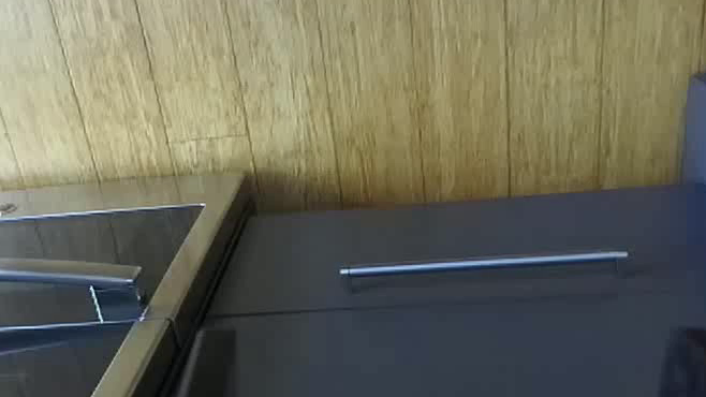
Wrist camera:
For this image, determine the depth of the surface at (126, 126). ~1.26 m.
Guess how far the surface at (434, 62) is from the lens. ~1.20 m.
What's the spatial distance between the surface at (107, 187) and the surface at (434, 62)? ~0.56 m.
